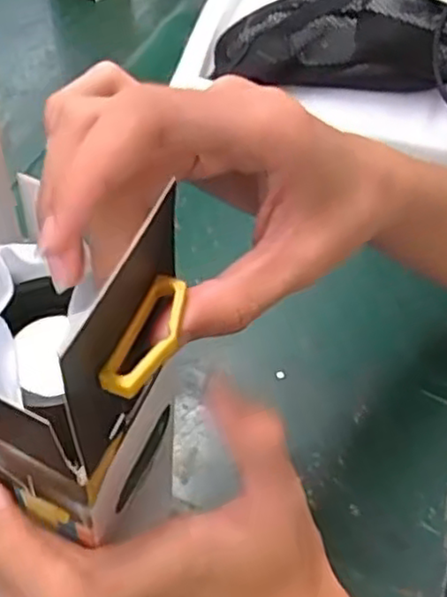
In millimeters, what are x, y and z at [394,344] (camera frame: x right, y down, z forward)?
(127, 34, 497)

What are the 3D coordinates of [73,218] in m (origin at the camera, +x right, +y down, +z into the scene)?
(-0.043, -0.023, 0.193)

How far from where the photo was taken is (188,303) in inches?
8.49

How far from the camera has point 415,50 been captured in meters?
0.627

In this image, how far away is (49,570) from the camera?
20.9 cm

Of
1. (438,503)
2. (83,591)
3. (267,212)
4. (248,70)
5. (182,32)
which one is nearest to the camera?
(83,591)

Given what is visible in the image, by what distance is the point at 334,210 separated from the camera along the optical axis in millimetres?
245

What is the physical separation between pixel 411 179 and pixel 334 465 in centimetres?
22.0

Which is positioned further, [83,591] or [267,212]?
[267,212]

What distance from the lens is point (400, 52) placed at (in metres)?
0.633

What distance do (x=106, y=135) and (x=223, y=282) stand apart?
0.203ft

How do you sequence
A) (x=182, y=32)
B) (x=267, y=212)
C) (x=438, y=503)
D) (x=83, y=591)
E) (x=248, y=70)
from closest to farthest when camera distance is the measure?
(x=83, y=591)
(x=267, y=212)
(x=438, y=503)
(x=248, y=70)
(x=182, y=32)

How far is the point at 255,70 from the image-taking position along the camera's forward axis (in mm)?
629

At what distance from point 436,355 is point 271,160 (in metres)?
0.333

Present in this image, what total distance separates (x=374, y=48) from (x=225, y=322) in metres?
0.506

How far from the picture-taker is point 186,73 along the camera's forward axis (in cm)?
62.2

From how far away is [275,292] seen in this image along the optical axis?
9.14 inches

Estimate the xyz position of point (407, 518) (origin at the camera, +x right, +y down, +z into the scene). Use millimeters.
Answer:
(116, 137, 424)

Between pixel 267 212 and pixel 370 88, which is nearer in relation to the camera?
pixel 267 212

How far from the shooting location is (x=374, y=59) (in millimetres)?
648

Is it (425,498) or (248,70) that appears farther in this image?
(248,70)

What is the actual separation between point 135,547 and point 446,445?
0.290 meters

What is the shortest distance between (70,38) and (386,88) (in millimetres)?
338
